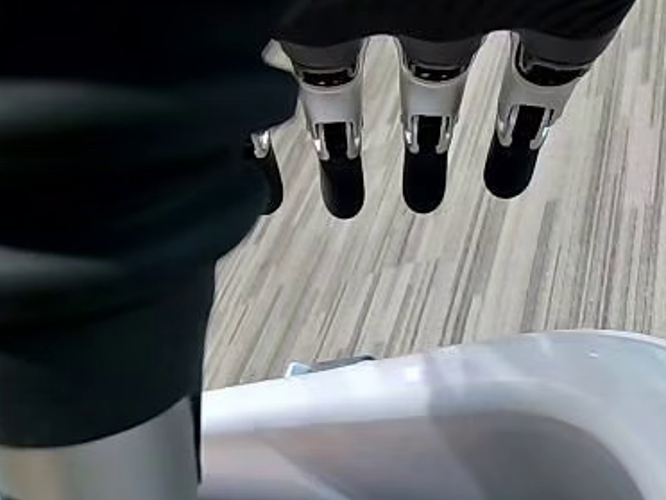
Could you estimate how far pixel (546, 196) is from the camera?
764mm, roughly.
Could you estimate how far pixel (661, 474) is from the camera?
71mm, roughly.
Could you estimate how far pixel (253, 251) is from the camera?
1381mm, roughly.
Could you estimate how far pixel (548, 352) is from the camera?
99mm, roughly.
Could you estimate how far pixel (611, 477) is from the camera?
93mm, roughly.
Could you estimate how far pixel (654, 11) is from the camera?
827mm, roughly.
